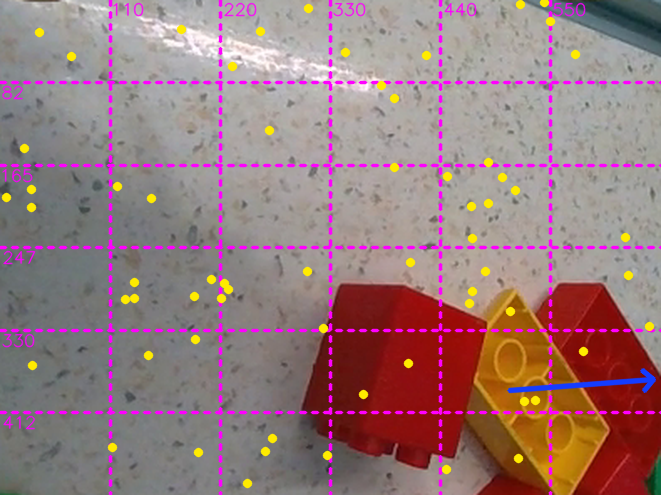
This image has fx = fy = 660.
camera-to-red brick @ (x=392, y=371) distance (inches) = 6.5
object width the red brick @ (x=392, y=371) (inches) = 1.7
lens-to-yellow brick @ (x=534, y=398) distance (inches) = 8.1
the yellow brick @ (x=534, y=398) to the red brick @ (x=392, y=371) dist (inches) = 2.6
